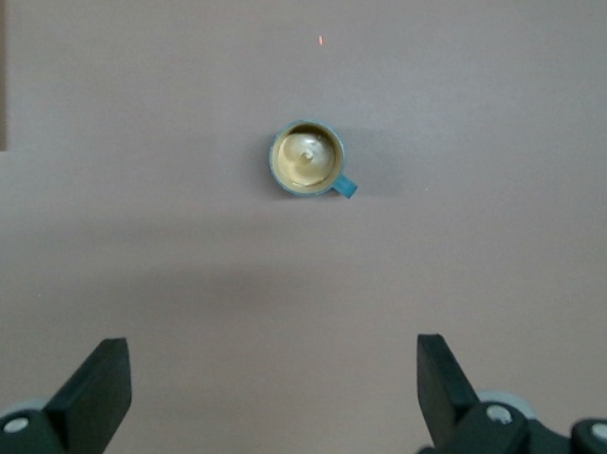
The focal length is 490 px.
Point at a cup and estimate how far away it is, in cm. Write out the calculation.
Location: (307, 151)
Edges: (269, 157), (344, 159)
Apparent size = √((344 − 269)² + (159 − 157)²) = 75 px
Actual size ≈ 9.3 cm
Distance = focal length × actual size ÷ apparent size = 490 × 9.3 ÷ 75 = 60.8 cm
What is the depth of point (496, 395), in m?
0.630
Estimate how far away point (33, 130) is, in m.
0.629
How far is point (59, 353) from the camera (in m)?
0.635
